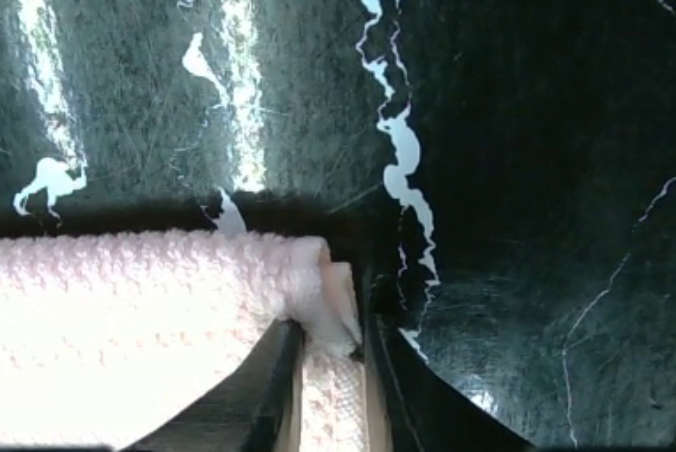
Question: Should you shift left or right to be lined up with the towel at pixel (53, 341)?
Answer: It's left for the towel at pixel (53, 341).

